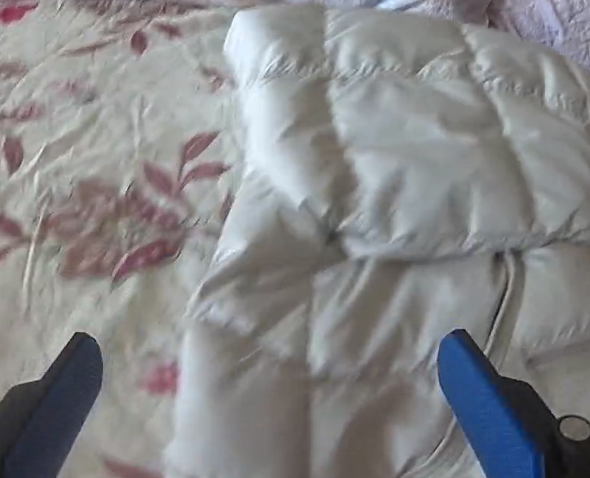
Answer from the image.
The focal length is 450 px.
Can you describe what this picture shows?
A shiny, pale padded garment lies folded on a cream floral cover, with the two blue and black fingers of a gripper reaching in from the bottom corners.
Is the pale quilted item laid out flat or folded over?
It is folded over, with its upper part lying on top of the rest.
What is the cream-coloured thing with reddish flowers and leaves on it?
It is a piece of patterned fabric that looks like a bed cover.
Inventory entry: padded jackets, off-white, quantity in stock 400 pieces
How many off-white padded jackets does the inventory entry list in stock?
The entry lists 400 pieces in stock.
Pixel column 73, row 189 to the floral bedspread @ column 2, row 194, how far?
About 4.5 centimeters.
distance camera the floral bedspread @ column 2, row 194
About 22.1 centimeters.
